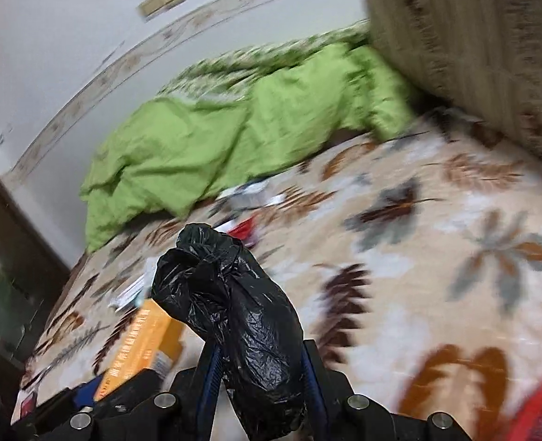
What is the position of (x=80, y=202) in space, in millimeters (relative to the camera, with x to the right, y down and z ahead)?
(-848, -115, 1083)

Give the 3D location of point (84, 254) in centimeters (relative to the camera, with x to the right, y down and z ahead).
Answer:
(-70.0, 9.9, 90.6)

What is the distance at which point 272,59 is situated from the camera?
783mm

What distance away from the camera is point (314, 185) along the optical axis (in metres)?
0.57

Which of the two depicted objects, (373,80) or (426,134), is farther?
(373,80)

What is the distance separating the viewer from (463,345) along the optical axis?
0.625ft

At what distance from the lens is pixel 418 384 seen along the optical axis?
18.4 cm

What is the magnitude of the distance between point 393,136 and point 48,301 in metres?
1.40

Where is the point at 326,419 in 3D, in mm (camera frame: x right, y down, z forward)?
(16, 54, 64)

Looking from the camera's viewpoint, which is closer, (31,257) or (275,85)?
(275,85)

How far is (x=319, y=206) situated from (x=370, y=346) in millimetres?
293

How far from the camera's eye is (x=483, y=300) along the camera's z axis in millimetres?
212

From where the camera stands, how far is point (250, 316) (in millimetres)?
105

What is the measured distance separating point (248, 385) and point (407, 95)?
72.3cm

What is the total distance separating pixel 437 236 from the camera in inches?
12.20

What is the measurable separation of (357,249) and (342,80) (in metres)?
0.50

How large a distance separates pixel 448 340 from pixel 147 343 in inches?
9.86

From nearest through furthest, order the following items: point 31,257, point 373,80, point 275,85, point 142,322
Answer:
point 142,322 → point 373,80 → point 275,85 → point 31,257

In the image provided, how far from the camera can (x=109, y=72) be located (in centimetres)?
86.4

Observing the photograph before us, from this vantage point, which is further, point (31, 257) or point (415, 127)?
point (31, 257)

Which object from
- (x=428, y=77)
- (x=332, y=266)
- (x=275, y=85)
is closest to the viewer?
(x=332, y=266)

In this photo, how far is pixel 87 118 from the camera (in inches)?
36.53

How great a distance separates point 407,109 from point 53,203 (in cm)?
142.3
